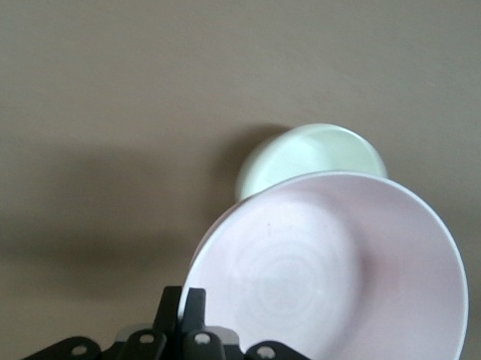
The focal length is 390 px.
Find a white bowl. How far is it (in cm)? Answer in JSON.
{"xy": [337, 266], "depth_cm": 18.3}
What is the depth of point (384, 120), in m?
0.341
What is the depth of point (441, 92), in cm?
35.1
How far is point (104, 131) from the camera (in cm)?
28.2
